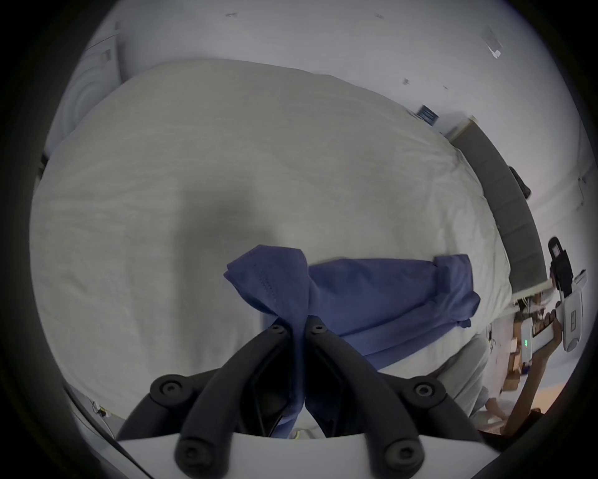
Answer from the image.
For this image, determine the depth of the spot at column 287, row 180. 28.1cm
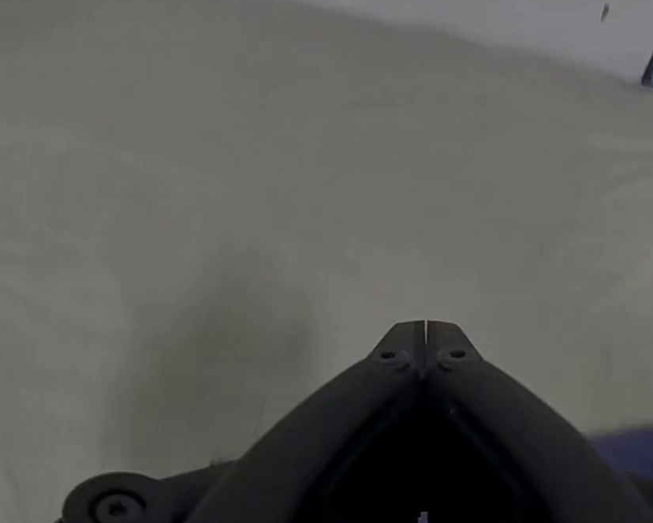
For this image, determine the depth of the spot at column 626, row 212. 51.6cm
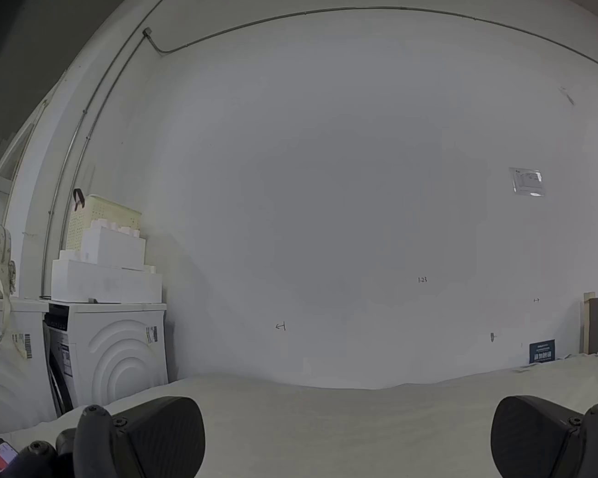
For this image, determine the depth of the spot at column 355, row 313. 106.6cm
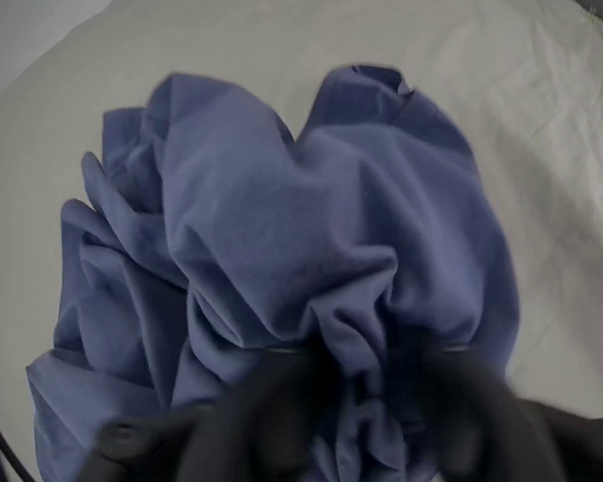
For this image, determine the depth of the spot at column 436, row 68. 21.9cm
